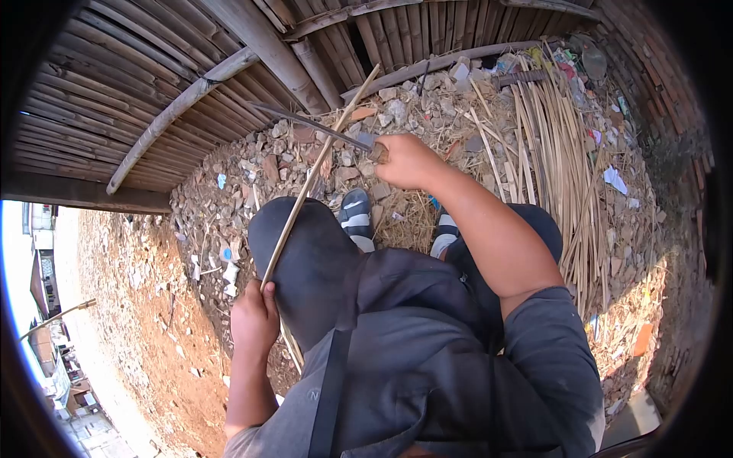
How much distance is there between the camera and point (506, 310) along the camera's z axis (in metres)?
0.272

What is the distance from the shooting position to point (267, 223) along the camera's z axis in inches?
14.55

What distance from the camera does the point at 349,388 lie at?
0.215m

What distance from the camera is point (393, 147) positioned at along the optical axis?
342 millimetres

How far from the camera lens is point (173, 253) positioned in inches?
37.22

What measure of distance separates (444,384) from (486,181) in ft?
2.235

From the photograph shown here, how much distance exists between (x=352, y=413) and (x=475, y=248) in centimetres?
26.4

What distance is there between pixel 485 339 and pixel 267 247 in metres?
0.403

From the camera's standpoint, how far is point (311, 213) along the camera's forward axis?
40.4 cm

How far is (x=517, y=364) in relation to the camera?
0.620ft

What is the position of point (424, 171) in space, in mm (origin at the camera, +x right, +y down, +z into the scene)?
(88, -78, 323)

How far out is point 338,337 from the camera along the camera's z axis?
10.15 inches

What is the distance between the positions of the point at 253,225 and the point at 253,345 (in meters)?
0.208

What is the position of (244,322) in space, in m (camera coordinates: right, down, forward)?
(-0.178, 0.146, 0.299)

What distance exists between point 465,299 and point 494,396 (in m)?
0.200

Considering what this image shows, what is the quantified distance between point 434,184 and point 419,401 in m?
0.272

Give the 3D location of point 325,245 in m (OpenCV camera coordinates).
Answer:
(-0.065, 0.034, 0.402)

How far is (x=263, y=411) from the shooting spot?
0.257 m
